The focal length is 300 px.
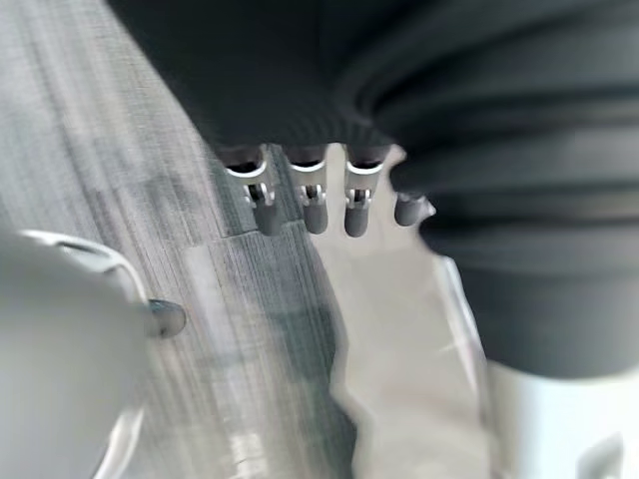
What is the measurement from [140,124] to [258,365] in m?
0.47

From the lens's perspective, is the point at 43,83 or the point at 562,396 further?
the point at 43,83

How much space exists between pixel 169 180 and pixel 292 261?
0.25 metres

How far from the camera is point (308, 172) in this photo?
14.2cm

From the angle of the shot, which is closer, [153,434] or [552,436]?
[552,436]

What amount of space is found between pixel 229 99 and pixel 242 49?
15 mm

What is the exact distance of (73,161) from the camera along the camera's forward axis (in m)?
0.45

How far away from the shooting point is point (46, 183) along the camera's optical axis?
1.442ft

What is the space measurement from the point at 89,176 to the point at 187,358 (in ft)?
1.10

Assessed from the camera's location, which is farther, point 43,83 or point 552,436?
point 43,83

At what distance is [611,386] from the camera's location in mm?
71

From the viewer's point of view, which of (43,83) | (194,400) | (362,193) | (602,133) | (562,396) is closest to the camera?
(602,133)

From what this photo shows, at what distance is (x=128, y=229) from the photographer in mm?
483

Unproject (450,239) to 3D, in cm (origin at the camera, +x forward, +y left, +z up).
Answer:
(6.7, -2.7, 0.2)

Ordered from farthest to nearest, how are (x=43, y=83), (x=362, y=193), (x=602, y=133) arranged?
(x=43, y=83)
(x=362, y=193)
(x=602, y=133)

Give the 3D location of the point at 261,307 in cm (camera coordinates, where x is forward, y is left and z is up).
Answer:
(57.6, 12.9, -11.1)

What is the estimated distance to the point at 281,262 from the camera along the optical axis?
579 millimetres

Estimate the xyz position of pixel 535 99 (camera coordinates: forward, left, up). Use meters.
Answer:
(0.048, -0.033, 0.024)

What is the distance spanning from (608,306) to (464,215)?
3.4 centimetres

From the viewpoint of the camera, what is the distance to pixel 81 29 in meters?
0.43

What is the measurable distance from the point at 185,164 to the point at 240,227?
0.441ft

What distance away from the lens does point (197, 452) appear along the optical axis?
56.2cm

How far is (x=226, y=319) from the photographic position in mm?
556
